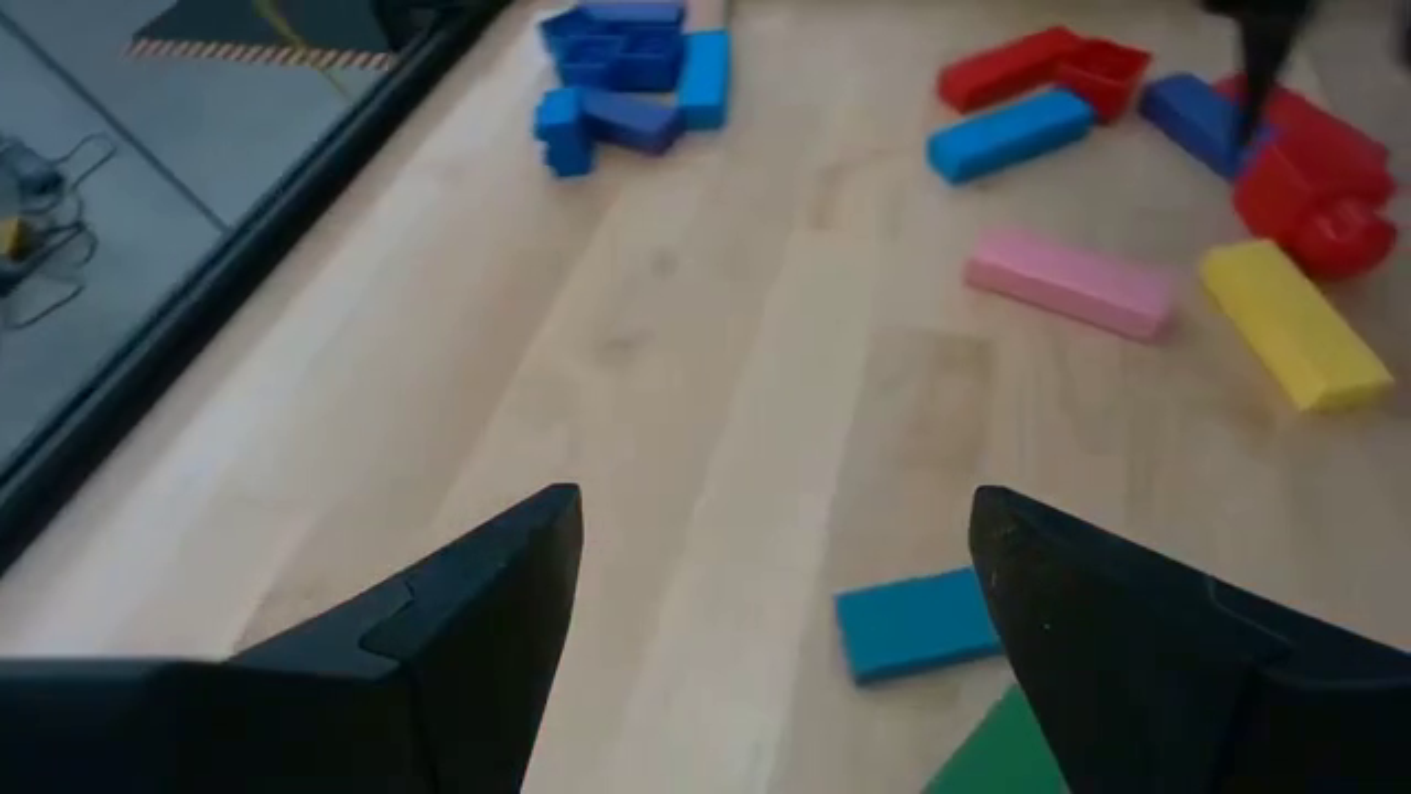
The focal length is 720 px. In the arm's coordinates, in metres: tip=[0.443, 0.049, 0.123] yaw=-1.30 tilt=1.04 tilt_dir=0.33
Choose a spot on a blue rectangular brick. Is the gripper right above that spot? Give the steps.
Blue rectangular brick: pixel (913, 625)
Spot straight below the gripper: (792, 745)
Error right in the image ≈ 0.038 m
Error up in the image ≈ 0.028 m
Image right, in the arm's axes = (cos(yaw), sin(yaw)) = (cos(-1.30), sin(-1.30)) = (0.267, -0.964)
Image up, in the arm's axes = (-sin(yaw), cos(yaw)) = (0.964, 0.267)
Move = error right × image right + error up × image up = 0.038 × (0.267, -0.964) + 0.028 × (0.964, 0.267) = (0.037, -0.029) m
Goal = tip + move = (0.443, 0.049) + (0.037, -0.029) = (0.480, 0.020) m
Distance to move = √(0.037² + (-0.029)²) = 0.047 m
Lined up (within 0.02 m)? 0.047 ≥ 0.02, so no
